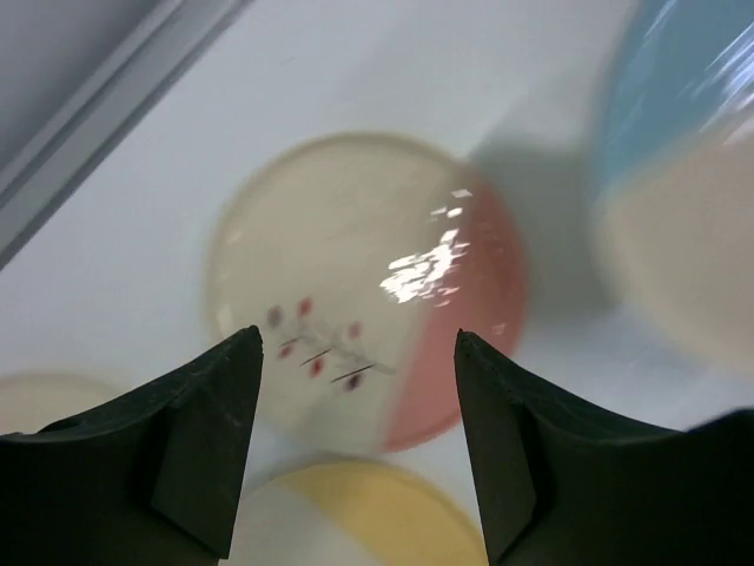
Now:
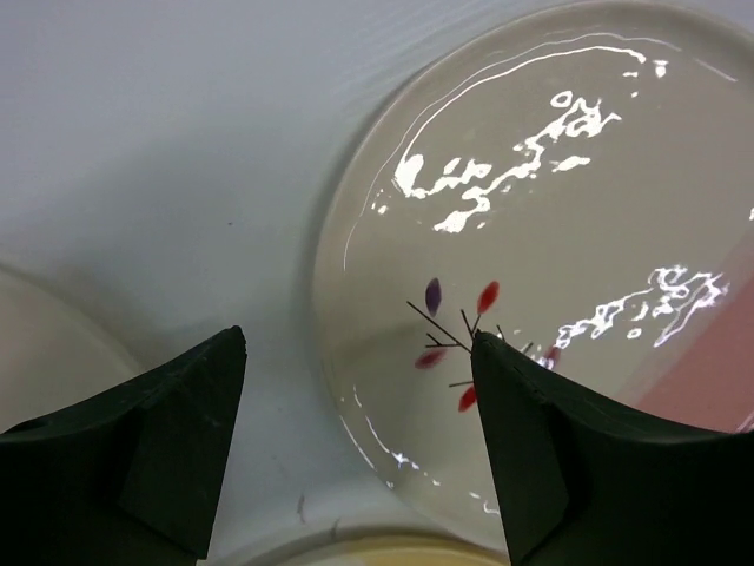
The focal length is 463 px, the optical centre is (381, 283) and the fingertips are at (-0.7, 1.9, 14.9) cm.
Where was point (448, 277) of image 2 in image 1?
[281, 303]
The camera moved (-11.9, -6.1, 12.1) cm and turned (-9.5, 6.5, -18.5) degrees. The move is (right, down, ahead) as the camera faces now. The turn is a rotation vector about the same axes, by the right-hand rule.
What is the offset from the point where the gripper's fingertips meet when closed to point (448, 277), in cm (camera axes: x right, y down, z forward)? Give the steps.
Match in image 1: (281, 303)
Lens distortion: small
Corrected for the turn = (281, 303) rotated by (9.5, -6.5, 18.5) degrees = (235, 183)
Parallax in x = 235 - 448 = -213 px
Pixels from centre = 235 - 381 = -146 px
Depth = (focal length · move right - pixels from centre · move ahead) / parallax = (463 · (-11.9) - (-146) · 12.1) / (-213) = (-5509.7 - (-1766.6)) / (-213) = -3743.1 / (-213) = 17.6 cm
Right of the camera = (x - centre x) · depth / focal length = (448 - 381) · 17.6 / 463 = 2.5 cm
Down from the camera = (y - centre y) · depth / focal length = (277 - 283) · 17.6 / 463 = -0.2 cm
From the fingertips = (right, down, depth) - fingertips = (2.5, -0.2, 17.6) - (-0.7, 1.9, 14.9) = (3.2, -2.1, 2.7) cm
Between the fingers? no
